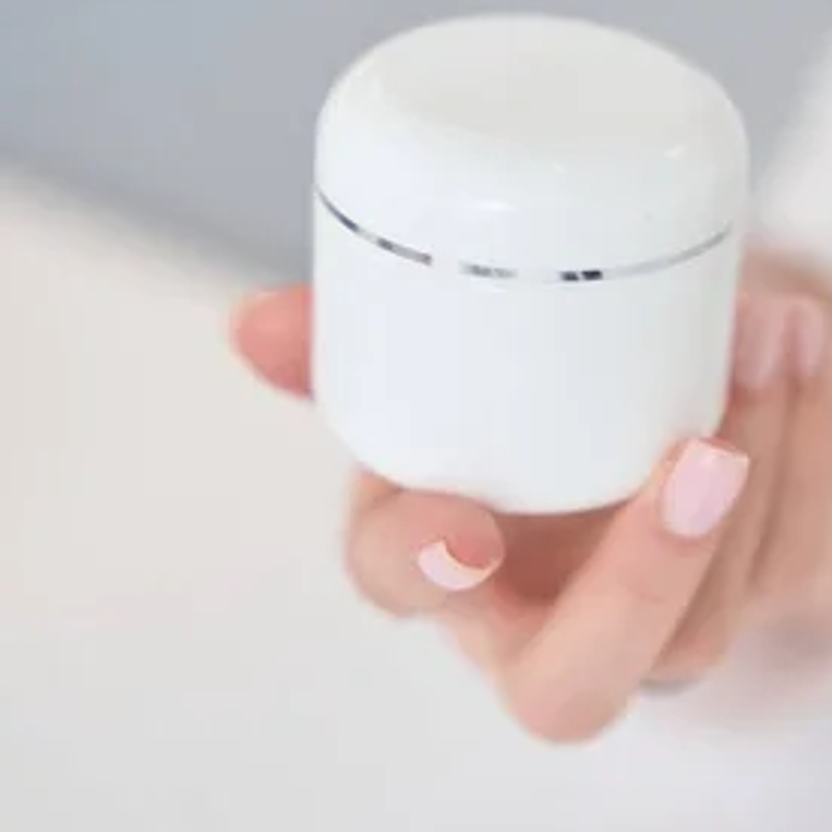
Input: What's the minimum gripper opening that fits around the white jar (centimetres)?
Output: 6.1 centimeters
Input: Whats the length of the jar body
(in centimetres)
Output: 6.1 centimeters
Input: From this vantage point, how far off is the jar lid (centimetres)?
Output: 45.0 centimeters
